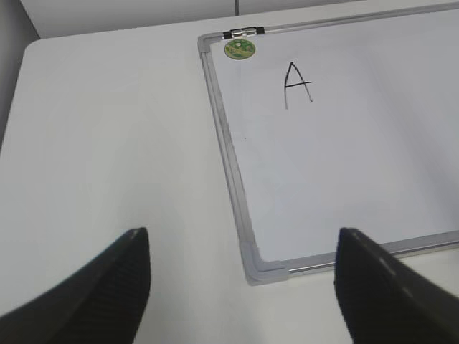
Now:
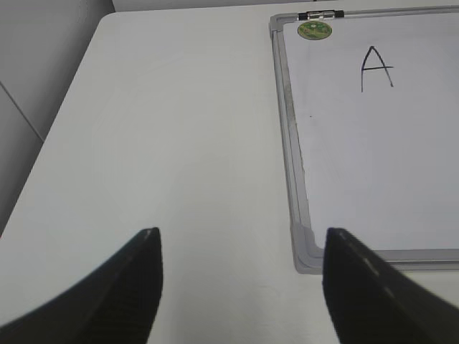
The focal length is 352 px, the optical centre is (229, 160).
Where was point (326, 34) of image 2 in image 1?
[250, 52]
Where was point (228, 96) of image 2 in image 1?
[168, 124]
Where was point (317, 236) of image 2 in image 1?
[263, 251]
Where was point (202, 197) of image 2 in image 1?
[157, 229]
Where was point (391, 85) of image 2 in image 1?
[311, 100]
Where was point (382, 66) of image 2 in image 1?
[302, 82]
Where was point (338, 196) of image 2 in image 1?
[276, 211]
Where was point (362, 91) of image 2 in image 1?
[287, 108]
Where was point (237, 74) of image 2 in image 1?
[174, 101]
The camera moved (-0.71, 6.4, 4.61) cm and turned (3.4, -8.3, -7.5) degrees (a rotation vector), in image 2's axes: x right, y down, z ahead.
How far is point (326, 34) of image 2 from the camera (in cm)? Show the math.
Same point in image 1: (250, 52)
Lens distortion: small
With the camera's turn undone = (250, 52) rotated by (-3.4, 8.3, 7.5) degrees = (314, 79)
Parallax in y = 79 - 34 = 45 px
Pixels from centre = 79 - 160 = -81 px
Depth = (focal length * move down - pixels from centre * move ahead) / parallax = (352 * 6.4 - (-81) * 4.61) / 45 = (2252.8 - (-373.41)) / 45 = 2626.21 / 45 = 58.4 cm
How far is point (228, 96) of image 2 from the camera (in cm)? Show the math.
Same point in image 1: (168, 124)
Lens distortion: small
With the camera's turn undone = (168, 124) rotated by (-3.4, 8.3, 7.5) degrees = (223, 141)
Parallax in y = 141 - 96 = 45 px
Pixels from centre = 141 - 160 = -19 px
Depth = (focal length * move down - pixels from centre * move ahead) / parallax = (352 * 6.4 - (-19) * 4.61) / 45 = (2252.8 - (-87.59)) / 45 = 2340.39 / 45 = 52.0 cm
